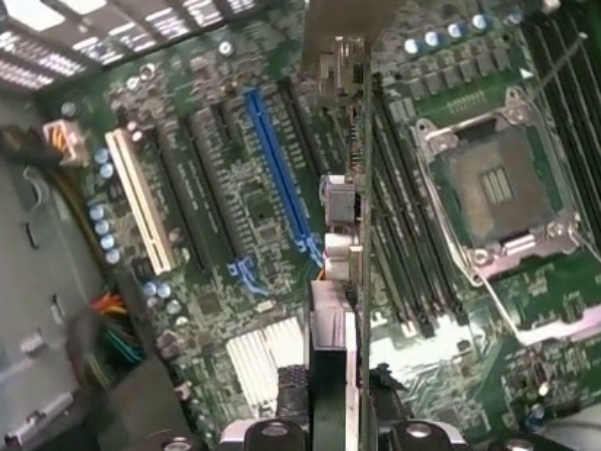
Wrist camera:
gpu position in the image = (342, 286)
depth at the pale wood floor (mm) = no pale wood floor visible
pixel of the empty CPU socket = (493, 186)
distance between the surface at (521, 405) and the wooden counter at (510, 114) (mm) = not found
